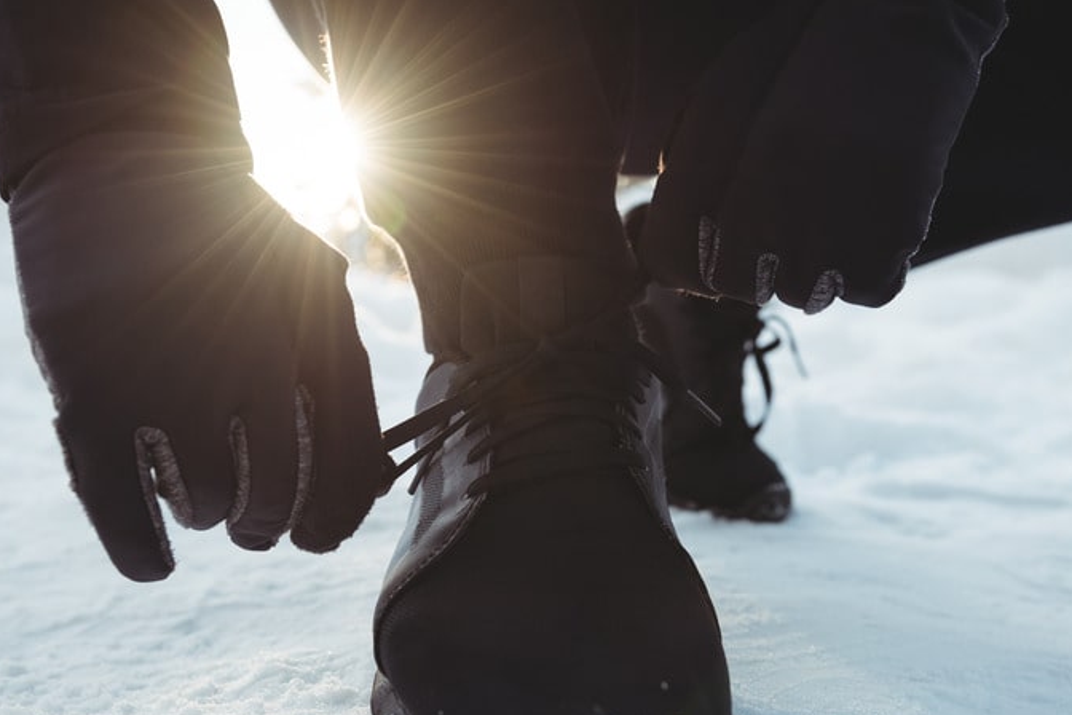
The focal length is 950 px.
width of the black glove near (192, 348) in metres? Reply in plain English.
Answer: The black glove near (192, 348) measures 0.105 m across.
